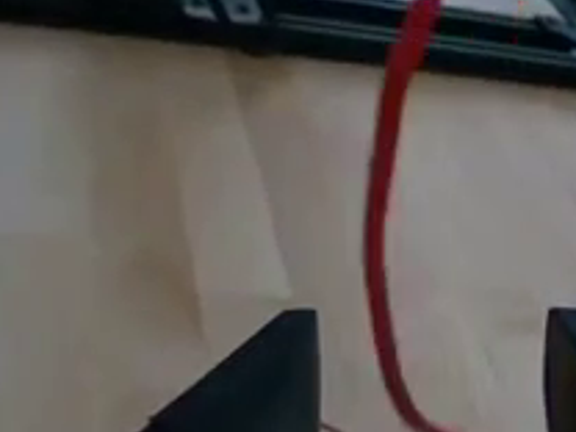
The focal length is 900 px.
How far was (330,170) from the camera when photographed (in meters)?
0.509

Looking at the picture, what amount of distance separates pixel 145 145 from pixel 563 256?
0.782 ft

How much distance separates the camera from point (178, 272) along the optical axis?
1.360 feet

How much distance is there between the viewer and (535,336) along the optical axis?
43.7 centimetres

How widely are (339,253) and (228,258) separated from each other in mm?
59

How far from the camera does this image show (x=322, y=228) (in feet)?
1.530

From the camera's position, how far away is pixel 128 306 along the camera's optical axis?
15.35 inches

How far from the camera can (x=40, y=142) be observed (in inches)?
18.27

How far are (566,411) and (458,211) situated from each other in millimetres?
420

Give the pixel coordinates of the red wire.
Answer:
[386,164]

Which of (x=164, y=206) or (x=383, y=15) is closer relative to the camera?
(x=164, y=206)

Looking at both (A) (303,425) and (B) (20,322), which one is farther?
(B) (20,322)

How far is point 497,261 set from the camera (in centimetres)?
47.8

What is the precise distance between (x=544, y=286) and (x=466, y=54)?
0.232 meters

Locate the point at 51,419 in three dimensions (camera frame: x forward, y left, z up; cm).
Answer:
(33.7, 8.6, -7.4)

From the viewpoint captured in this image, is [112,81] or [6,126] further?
[112,81]

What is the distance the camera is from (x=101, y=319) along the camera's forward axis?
1.248 feet

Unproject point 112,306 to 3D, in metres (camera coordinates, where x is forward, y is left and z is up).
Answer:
(0.388, 0.074, -0.038)
